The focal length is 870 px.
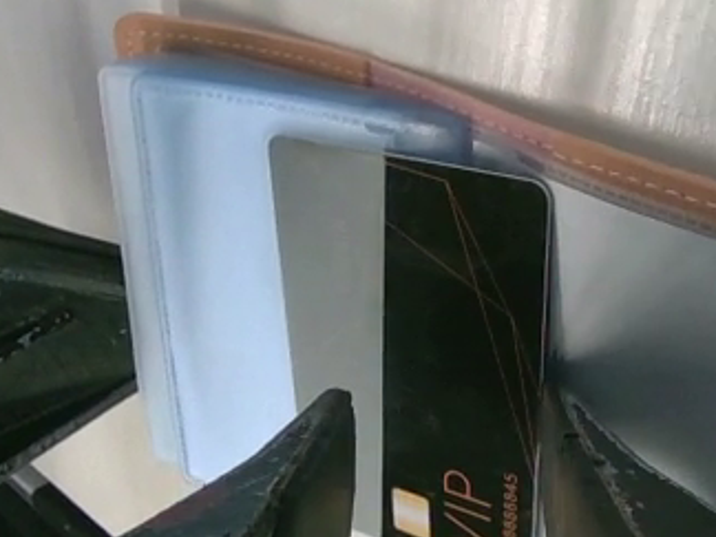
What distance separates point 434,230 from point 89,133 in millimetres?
128

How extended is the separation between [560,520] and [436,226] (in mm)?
52

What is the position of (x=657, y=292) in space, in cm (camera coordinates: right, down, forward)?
(4.6, 0.4, 12.8)

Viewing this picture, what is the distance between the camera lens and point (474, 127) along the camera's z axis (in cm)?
14.3

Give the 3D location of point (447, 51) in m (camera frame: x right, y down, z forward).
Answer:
(0.015, -0.036, 0.144)

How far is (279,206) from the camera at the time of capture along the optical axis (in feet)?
0.53

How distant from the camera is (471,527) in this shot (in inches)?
6.50

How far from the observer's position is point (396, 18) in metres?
0.15

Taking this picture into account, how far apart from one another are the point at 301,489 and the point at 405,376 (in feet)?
0.20

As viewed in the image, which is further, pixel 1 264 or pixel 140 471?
pixel 140 471

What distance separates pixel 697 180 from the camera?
119mm

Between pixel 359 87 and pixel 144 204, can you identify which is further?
pixel 144 204

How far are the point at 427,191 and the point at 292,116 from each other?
2.8cm

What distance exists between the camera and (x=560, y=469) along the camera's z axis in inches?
4.59

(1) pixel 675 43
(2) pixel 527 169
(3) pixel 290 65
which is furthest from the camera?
(3) pixel 290 65

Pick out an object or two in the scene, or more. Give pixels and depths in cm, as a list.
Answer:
- grey card (328,248): 15.9 cm
- black card (467,350): 15.0 cm

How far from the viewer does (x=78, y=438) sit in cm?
32.9

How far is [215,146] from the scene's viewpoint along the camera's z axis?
16.3 cm
